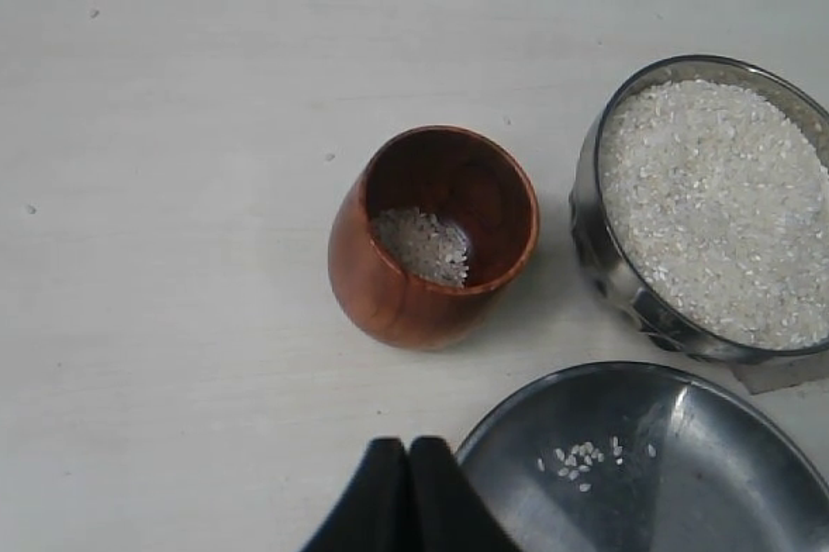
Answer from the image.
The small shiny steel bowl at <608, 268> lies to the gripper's right.
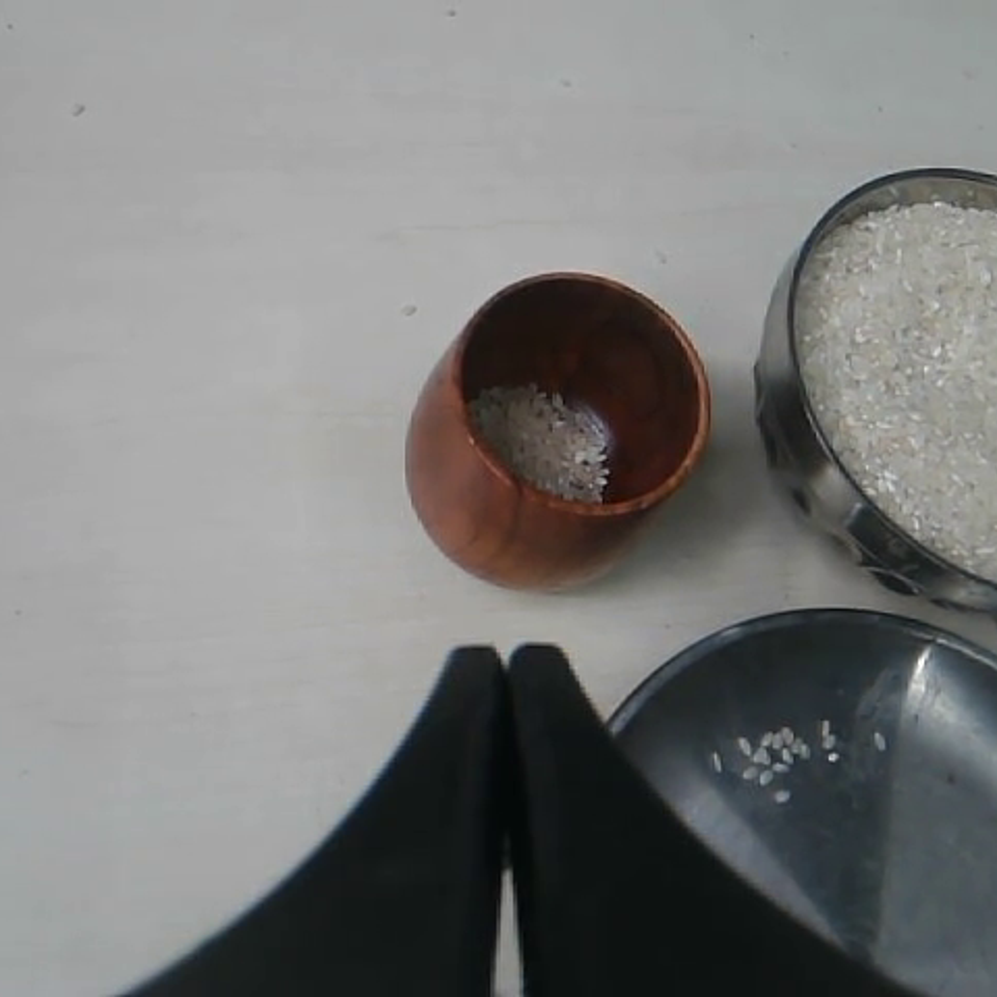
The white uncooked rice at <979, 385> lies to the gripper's right.
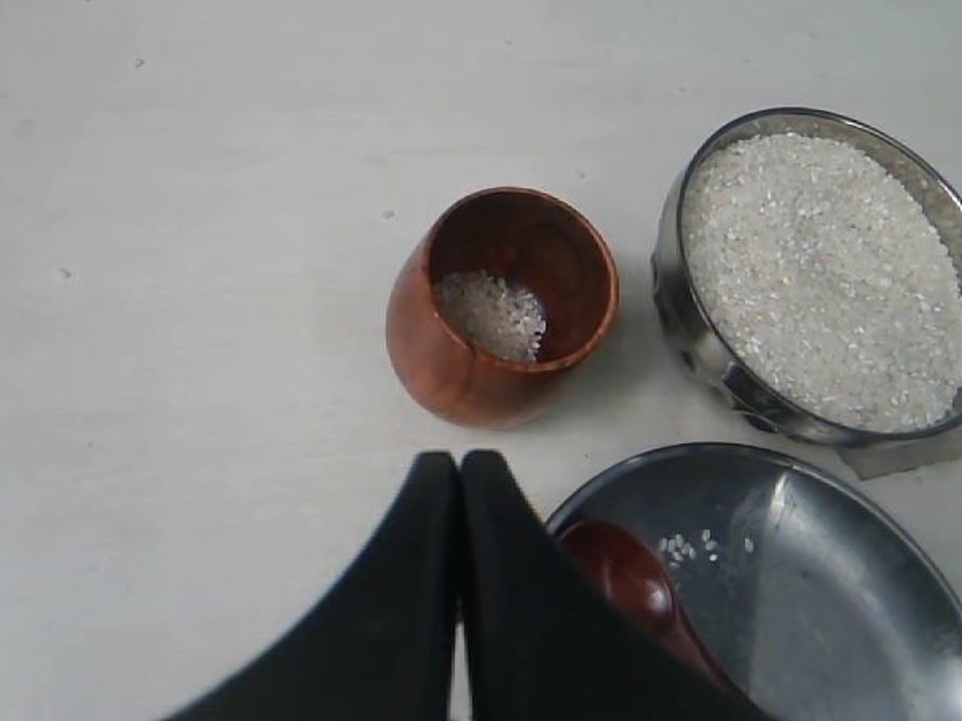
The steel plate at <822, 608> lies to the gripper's right.
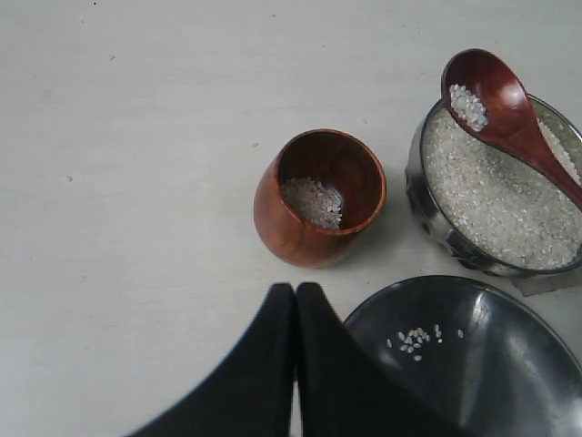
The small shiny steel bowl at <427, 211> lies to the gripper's right.
